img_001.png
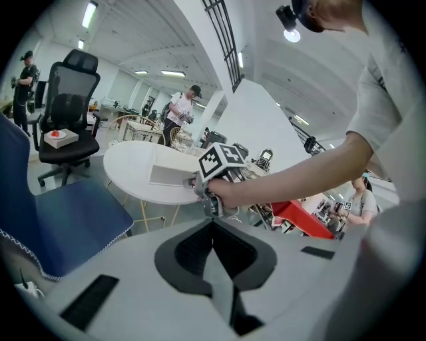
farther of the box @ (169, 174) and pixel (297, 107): Pixel (297, 107)
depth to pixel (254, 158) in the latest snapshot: 12 ft
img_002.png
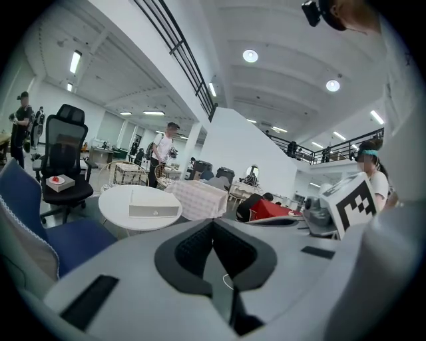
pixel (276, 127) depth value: 23 ft
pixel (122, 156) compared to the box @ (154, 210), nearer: The box @ (154, 210)
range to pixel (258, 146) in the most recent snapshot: 12 ft
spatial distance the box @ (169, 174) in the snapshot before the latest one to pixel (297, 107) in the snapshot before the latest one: 28 ft
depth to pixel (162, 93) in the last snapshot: 7 ft
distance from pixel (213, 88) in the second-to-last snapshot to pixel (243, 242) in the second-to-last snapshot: 15 ft
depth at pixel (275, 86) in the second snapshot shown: 12 ft
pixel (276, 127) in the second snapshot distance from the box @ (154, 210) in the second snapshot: 30 ft
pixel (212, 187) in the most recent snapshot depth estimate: 5 ft
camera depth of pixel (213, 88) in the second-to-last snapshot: 10 ft
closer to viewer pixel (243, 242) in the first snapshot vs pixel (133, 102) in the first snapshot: Pixel (243, 242) in the first snapshot
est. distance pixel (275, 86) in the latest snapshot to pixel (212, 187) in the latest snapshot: 19 ft
